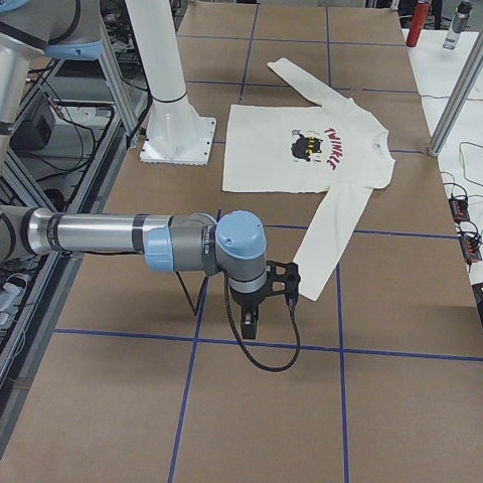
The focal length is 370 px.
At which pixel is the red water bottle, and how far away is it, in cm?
(420, 16), 196.7 cm
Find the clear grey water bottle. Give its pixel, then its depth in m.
(460, 19), 1.968 m
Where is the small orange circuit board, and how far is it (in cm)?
(458, 205), 138.6 cm
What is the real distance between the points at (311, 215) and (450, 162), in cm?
73.4
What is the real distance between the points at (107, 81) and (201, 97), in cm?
48.5
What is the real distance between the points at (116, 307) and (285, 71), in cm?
132.2
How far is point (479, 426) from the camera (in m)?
0.90
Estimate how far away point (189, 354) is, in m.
1.00
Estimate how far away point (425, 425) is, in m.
0.90
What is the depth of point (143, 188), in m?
1.34
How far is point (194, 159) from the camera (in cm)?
140.4
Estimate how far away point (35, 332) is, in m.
1.89
